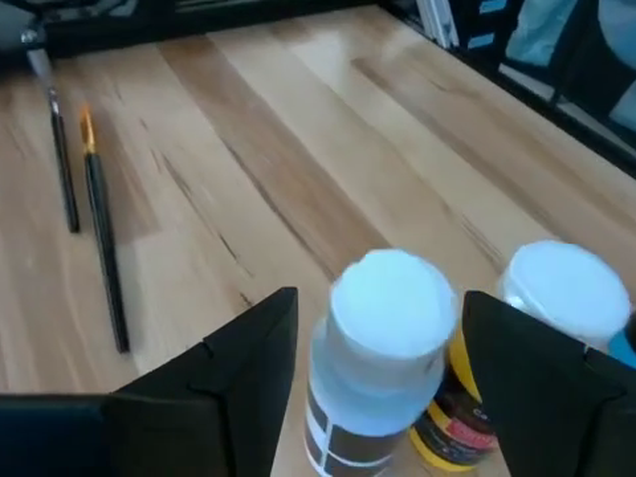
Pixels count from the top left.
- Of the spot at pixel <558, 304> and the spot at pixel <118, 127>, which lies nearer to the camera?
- the spot at pixel <558, 304>
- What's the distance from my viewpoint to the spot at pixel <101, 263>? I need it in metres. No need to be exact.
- about 0.21 meters
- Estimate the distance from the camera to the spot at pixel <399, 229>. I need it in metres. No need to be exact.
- about 0.24 meters
